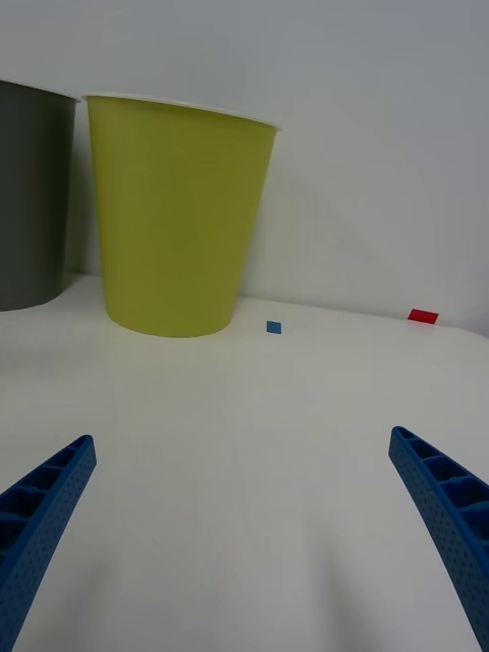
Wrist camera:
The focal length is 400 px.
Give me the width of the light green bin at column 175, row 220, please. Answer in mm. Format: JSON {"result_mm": 167}
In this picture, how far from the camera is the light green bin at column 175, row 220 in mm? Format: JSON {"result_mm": 383}
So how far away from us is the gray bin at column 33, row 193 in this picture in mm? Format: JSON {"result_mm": 410}
